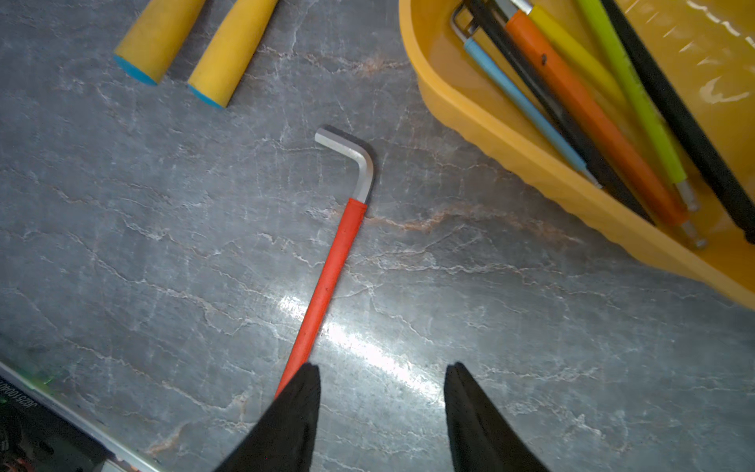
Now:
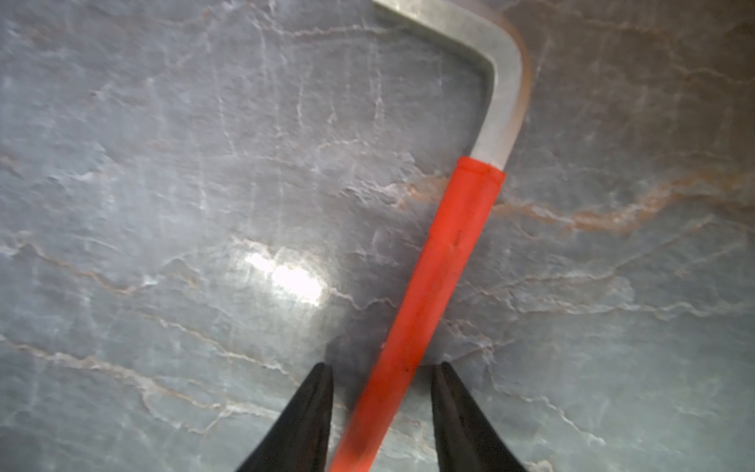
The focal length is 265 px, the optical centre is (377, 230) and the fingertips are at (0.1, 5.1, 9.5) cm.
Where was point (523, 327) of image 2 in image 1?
[386, 277]
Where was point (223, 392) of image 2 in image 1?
[244, 311]
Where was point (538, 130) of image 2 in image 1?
[385, 187]
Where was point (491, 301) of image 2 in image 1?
[371, 263]
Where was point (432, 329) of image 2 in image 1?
[338, 271]
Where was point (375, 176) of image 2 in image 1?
[319, 205]
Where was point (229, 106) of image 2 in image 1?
[261, 176]
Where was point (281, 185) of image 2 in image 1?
[279, 209]
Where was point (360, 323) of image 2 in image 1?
[311, 274]
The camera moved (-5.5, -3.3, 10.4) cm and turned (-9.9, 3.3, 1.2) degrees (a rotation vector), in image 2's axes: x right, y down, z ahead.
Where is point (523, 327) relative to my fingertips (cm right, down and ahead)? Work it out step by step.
In image 1: (386, 277)
Lens distortion: small
Corrected for the turn = (386, 277) rotated by (9.9, -3.3, -1.2) degrees = (371, 231)
Shift in x = 371 - 523 = -152 px
Pixels from centre = 371 - 377 = -6 px
Depth = (focal length * move right - pixels from centre * move ahead) / shift = (265 * (-5.5) - (-6) * 10.4) / (-152) = (-1457.5 - (-62.4)) / (-152) = -1395.1 / (-152) = 9.2 cm
Right of the camera ≈ 5.1 cm
Down from the camera ≈ 3.1 cm
From the fingertips = (right, down, depth) - fingertips = (5.1, 3.1, 9.2) - (0.1, 5.1, 9.5) = (5.0, -2.0, -0.3) cm
Is that point where the fingertips would close? no
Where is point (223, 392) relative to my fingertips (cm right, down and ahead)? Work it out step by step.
In image 1: (244, 311)
Lens distortion: small
Corrected for the turn = (244, 311) rotated by (9.9, -3.3, -1.2) degrees = (231, 268)
Shift in y = 268 - 392 = -124 px
Pixels from centre = 268 - 230 = 38 px
Depth = (focal length * move down - pixels from centre * move ahead) / shift = (265 * (-3.3) - 38 * 10.4) / (-124) = (-874.5 - 395.2) / (-124) = -1269.7 / (-124) = 10.2 cm
Right of the camera ≈ -6.0 cm
Down from the camera ≈ 5.8 cm
From the fingertips = (right, down, depth) - fingertips = (-6.0, 5.8, 10.2) - (0.1, 5.1, 9.5) = (-6.1, 0.7, 0.7) cm
Is that point where the fingertips would close? no
